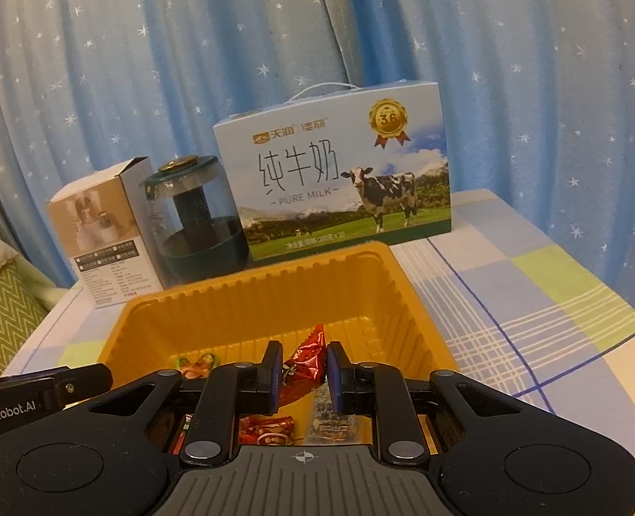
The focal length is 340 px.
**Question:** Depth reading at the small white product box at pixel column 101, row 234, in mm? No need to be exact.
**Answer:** 410

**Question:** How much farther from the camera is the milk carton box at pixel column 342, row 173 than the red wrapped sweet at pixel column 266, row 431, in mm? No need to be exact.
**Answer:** 181

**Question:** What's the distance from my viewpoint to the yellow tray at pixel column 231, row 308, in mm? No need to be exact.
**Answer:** 326

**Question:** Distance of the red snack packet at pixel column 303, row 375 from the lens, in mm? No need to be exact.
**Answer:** 130

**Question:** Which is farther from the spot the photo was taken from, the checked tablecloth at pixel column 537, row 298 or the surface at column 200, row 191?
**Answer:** surface at column 200, row 191

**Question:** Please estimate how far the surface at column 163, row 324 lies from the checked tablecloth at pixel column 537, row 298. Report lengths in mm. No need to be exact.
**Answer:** 386

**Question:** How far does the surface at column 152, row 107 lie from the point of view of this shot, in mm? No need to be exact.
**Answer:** 658

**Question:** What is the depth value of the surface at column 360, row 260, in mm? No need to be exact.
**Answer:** 319

